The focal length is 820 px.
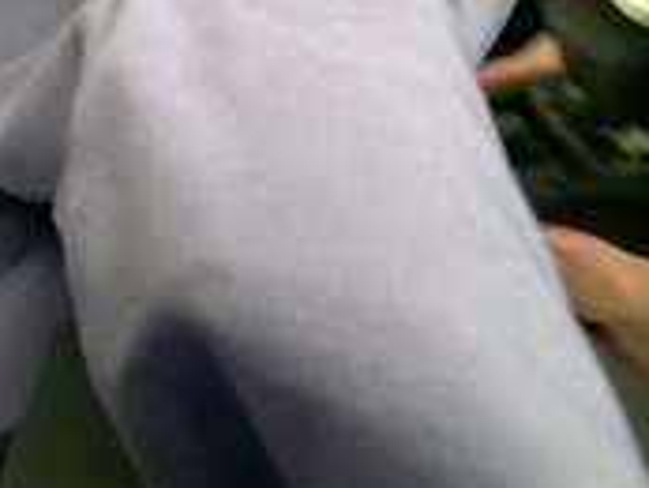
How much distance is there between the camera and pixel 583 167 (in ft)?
0.806

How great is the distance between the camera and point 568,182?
0.243 meters

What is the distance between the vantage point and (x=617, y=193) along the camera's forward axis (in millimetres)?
244

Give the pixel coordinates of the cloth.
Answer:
(185, 189)

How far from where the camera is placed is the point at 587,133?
247 mm

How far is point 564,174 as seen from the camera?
0.244m
